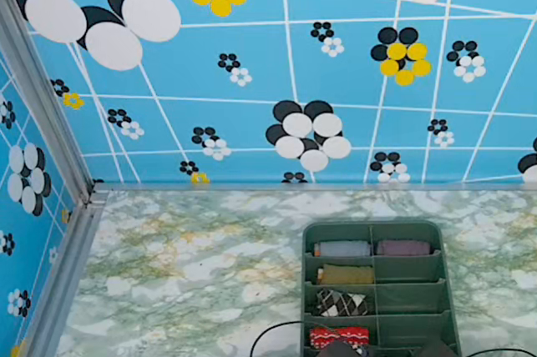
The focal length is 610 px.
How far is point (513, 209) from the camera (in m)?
1.191
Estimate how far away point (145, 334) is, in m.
1.020
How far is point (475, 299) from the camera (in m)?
1.060
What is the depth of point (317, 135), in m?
1.180
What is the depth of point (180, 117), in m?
1.147
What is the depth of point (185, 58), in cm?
105.6
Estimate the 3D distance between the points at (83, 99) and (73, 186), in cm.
20.1
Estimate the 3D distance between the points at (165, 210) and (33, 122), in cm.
27.5
